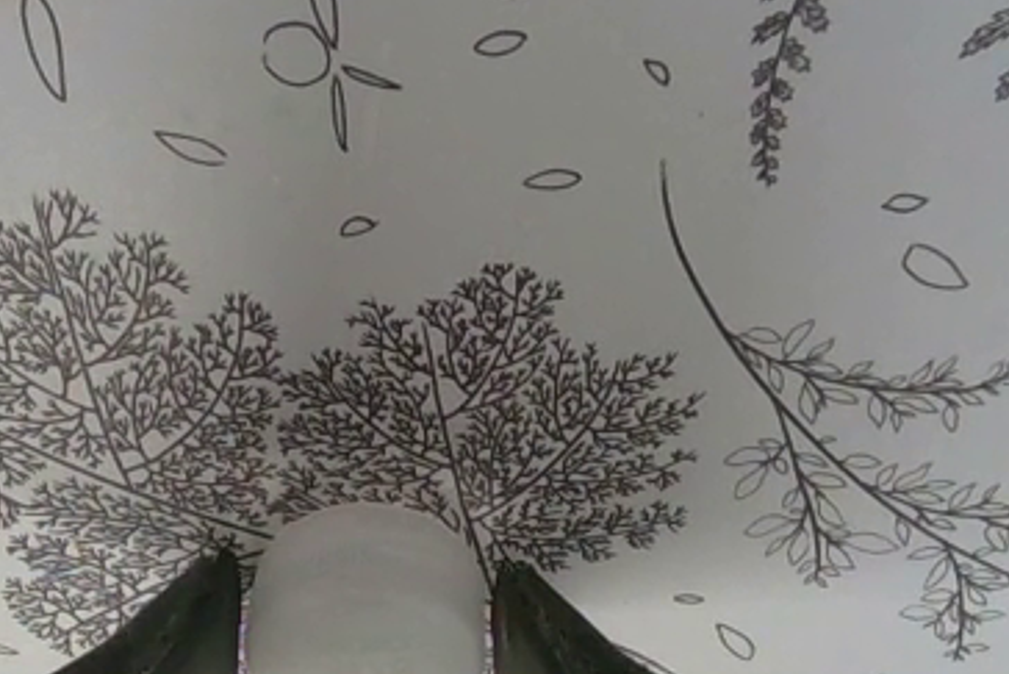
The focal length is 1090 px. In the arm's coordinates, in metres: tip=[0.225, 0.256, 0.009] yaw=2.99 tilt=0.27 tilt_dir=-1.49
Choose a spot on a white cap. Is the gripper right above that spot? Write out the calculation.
White cap: at (367, 650)
Going straight down, the gripper lands at: (364, 585)
Gap right in the image ≈ 0.001 m
Gap up in the image ≈ 0.001 m
Image right, in the arm's axes = (cos(yaw), sin(yaw)) = (cos(2.99), sin(2.99)) = (-0.989, 0.151)
Image up, in the arm's axes = (-sin(yaw), cos(yaw)) = (-0.151, -0.989)
Move = gap right · image right + gap up · image up = 0.001 · (-0.989, 0.151) + 0.001 · (-0.151, -0.989) = (-0.001, -0.001) m
Goal = tip + move = (0.225, 0.256) + (-0.001, -0.001) = (0.224, 0.255) m
Length of the move = √((-0.001)² + (-0.001)²) = 0.001 m
Lined up (within 0.02 m)? 0.001 < 0.02, so yes
